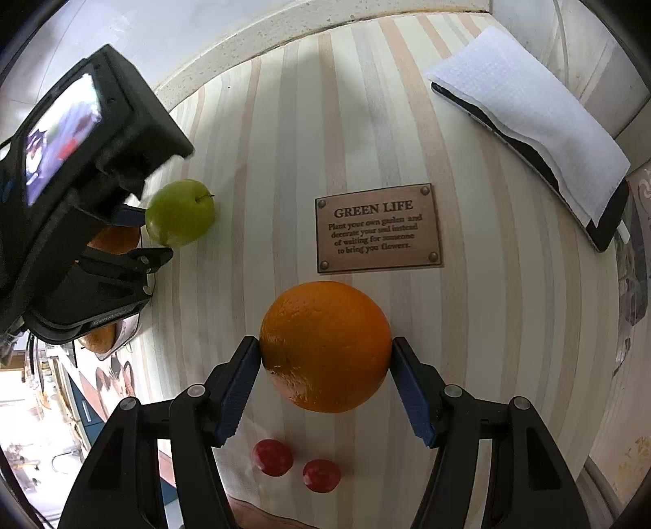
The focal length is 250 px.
Query: Jaw opening for the orange? Answer in centimetres. Tell me briefly.
Result: 5.9 cm wide.
Query: From this vantage point, how far off is the brown plaque? Answer in centimetres. Tell me briefly.
Result: About 14.1 cm.
Query: Give me the range from the camera to the orange. Answer in centimetres. Tell me briefly.
Result: About 9.7 cm.
